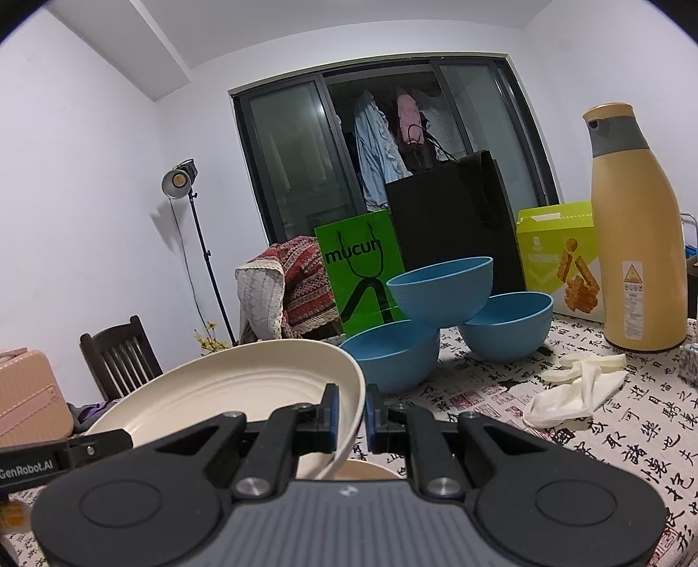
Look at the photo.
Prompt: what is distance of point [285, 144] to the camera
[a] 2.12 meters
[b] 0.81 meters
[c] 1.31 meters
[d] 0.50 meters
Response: a

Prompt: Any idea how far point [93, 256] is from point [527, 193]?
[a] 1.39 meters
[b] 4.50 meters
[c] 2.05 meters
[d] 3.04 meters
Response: d

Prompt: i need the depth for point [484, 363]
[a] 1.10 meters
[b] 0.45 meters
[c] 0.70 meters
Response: b

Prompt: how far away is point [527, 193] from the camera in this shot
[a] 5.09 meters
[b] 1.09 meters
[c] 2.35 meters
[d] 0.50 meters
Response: c

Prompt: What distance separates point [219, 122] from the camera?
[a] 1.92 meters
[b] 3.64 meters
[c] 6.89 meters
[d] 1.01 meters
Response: a

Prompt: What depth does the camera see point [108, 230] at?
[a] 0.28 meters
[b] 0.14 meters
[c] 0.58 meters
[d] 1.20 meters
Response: d

